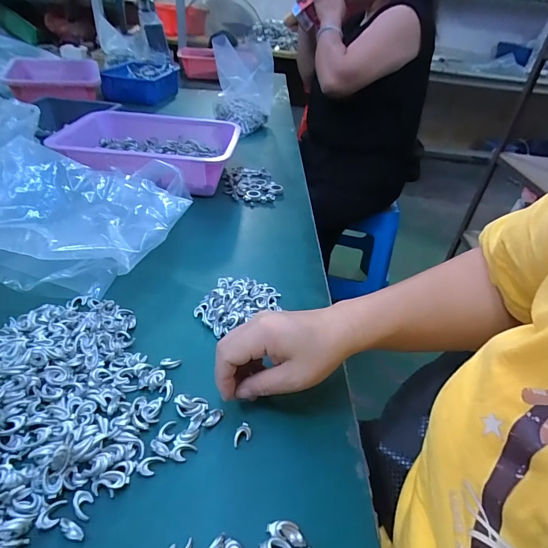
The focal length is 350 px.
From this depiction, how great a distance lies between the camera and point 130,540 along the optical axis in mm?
237

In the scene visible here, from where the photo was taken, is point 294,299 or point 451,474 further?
point 294,299

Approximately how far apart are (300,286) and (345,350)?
6.84 inches

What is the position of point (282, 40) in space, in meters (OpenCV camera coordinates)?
(0.045, -1.262, 1.917)

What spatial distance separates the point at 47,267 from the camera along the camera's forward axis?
1.421ft

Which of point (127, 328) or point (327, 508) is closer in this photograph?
point (327, 508)

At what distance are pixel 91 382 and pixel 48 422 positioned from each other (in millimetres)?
43

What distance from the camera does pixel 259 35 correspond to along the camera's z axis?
6.045ft

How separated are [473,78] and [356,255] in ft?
4.23

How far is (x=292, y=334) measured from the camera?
28.1 cm

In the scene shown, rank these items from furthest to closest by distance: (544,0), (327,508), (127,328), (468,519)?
(544,0)
(127,328)
(327,508)
(468,519)

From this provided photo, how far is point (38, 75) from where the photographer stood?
3.642ft

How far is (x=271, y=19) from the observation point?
7.101 feet

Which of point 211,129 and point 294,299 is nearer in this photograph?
point 294,299

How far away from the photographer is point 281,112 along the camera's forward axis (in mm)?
1084

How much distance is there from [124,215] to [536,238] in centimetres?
45.0

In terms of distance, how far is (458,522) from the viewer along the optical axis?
0.571 feet

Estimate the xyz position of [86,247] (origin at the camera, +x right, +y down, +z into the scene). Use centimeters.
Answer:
(-21.8, -3.1, 41.3)

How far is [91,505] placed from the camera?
0.825ft

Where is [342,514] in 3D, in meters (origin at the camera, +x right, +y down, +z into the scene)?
(0.050, 0.176, 0.260)

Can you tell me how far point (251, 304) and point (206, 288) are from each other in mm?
75

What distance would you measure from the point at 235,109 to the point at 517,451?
935 millimetres

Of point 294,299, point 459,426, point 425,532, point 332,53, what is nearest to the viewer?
point 459,426
